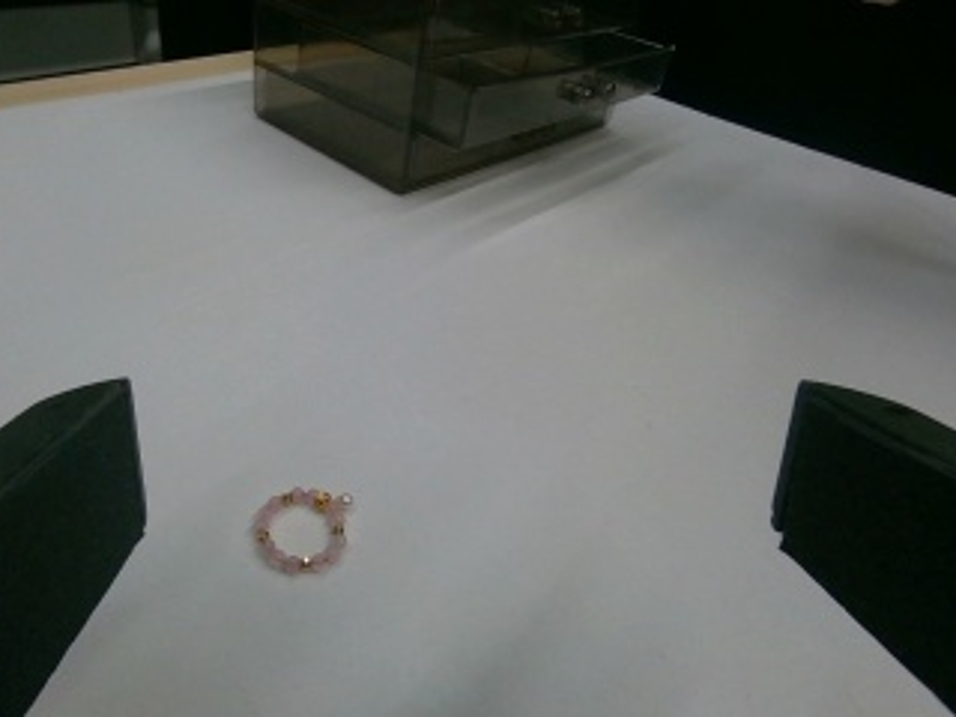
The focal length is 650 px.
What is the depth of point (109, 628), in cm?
16.1
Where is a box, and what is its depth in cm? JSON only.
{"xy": [425, 91], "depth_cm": 32.6}
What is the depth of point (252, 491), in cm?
19.8
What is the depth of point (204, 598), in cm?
17.1
